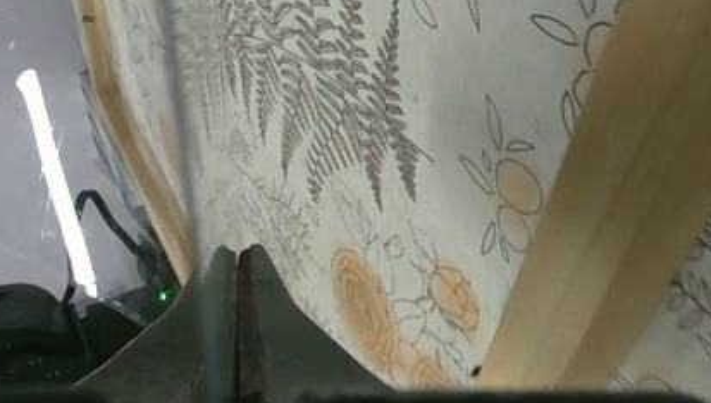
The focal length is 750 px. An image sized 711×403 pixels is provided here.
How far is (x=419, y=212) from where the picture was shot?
18.6 centimetres

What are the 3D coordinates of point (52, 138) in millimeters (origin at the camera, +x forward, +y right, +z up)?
(702, -300, 62)

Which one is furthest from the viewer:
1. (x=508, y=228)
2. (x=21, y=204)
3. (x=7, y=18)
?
(x=21, y=204)

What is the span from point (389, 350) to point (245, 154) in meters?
0.107

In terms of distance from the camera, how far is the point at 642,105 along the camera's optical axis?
0.317ft

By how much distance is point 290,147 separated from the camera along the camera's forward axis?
24.7 cm

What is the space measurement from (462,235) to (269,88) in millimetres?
104

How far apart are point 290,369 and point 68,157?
700 millimetres

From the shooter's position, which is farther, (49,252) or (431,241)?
(49,252)

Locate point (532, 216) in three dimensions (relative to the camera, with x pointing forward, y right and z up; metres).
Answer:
(0.147, 0.033, -0.003)

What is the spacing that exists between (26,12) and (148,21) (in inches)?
12.75

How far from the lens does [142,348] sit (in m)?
0.089

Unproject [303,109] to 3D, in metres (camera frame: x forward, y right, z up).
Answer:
(0.228, -0.016, 0.028)

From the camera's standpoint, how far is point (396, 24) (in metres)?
0.168

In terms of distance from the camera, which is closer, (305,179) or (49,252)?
(305,179)

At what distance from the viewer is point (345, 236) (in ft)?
0.753

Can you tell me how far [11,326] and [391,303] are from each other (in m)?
0.299

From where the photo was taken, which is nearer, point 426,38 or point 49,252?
point 426,38

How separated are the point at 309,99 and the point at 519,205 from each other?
90 millimetres

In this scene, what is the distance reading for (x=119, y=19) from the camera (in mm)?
435

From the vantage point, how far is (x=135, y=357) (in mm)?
86

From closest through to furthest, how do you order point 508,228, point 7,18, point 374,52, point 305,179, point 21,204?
point 508,228
point 374,52
point 305,179
point 7,18
point 21,204

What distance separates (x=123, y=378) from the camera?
7.9 cm
